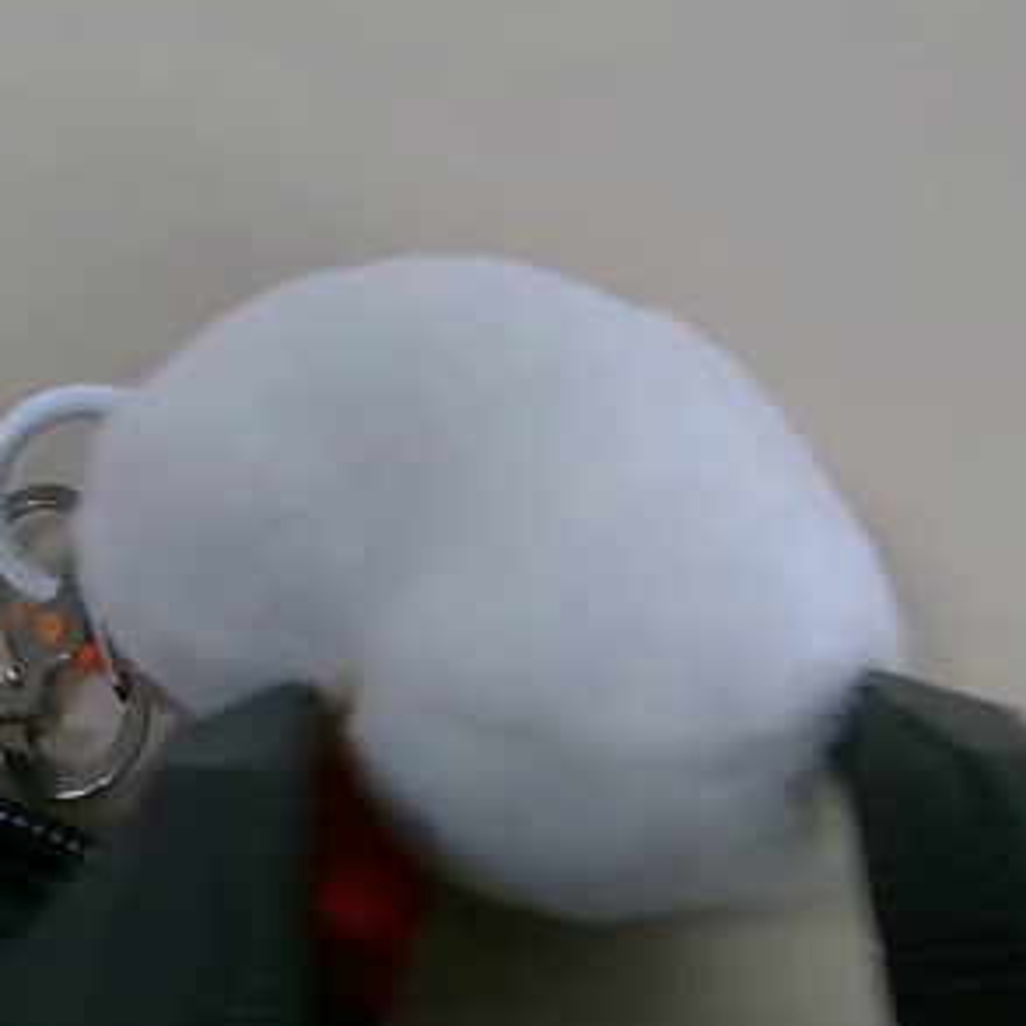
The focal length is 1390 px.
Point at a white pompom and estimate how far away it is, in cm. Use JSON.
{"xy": [505, 569], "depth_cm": 9.5}
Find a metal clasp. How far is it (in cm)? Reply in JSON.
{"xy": [43, 656], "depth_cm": 12.5}
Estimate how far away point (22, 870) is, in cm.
10.6
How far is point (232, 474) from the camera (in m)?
0.103
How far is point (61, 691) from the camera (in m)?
0.124
